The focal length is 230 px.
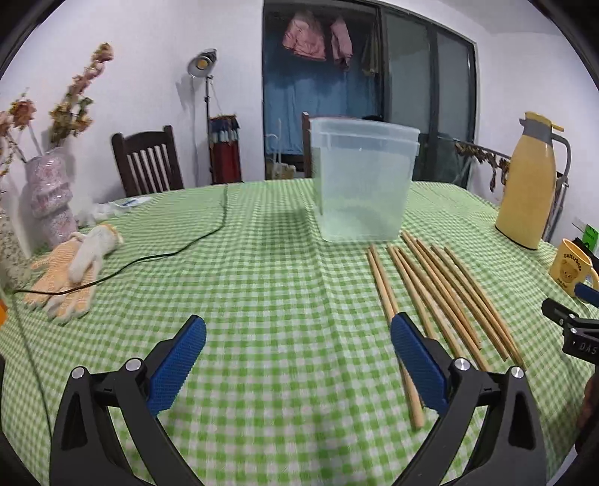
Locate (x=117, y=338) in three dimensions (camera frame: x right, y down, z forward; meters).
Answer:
(-0.184, 0.089, 0.170)

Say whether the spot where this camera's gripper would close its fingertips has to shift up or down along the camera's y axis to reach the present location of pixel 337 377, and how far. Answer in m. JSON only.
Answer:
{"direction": "down", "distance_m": 0.062}

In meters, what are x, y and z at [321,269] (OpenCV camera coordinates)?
(0.030, 0.021, 0.272)

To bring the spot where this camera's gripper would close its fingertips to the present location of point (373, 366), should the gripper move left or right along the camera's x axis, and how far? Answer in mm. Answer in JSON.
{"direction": "right", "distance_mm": 62}

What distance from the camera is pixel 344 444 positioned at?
108 mm

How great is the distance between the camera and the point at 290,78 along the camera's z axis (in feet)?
7.85

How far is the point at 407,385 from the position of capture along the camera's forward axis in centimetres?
14.2

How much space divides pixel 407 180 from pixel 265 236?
0.752 ft

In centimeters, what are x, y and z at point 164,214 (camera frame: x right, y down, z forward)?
(-29.1, -8.3, 44.4)

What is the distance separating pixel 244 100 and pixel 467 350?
1.93m

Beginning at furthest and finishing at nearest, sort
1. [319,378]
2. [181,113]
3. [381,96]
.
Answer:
1. [381,96]
2. [181,113]
3. [319,378]

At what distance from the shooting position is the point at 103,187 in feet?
2.05

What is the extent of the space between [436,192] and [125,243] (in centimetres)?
79.6

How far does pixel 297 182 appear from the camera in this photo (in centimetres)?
61.3

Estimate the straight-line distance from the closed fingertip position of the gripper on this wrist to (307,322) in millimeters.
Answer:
83

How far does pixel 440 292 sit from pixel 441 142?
2.52m

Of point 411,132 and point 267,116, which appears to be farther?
point 267,116

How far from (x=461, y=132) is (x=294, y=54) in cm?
204.7

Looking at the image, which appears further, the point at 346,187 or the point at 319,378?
the point at 346,187

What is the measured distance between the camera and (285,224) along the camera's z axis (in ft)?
1.28

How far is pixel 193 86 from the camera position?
1237 mm

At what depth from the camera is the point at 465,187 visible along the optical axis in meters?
2.16

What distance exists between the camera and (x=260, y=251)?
31.4cm

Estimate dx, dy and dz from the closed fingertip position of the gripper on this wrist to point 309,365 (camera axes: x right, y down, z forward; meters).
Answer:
(0.010, 0.056, 0.037)

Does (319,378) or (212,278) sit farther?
(212,278)

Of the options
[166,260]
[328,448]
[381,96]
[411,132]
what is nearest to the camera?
[328,448]

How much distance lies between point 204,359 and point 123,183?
0.71 m
